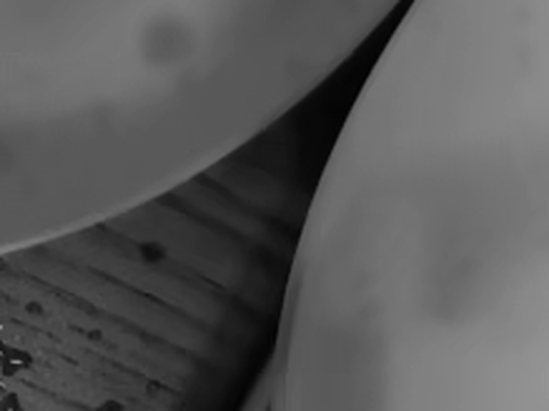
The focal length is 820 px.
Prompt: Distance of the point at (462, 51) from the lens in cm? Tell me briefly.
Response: 9.2 cm or so.

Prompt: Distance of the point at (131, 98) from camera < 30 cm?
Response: Yep

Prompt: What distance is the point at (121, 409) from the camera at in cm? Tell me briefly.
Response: It's roughly 13.9 cm from the lens.

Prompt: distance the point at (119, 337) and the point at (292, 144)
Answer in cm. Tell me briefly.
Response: Around 4.3 cm, point to point.

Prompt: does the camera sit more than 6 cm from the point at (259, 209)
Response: Yep

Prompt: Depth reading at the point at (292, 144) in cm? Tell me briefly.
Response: It's about 12.2 cm away.

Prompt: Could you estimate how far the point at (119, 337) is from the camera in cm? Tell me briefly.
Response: About 13.4 cm from the camera.

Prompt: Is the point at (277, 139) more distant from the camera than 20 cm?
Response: Nope

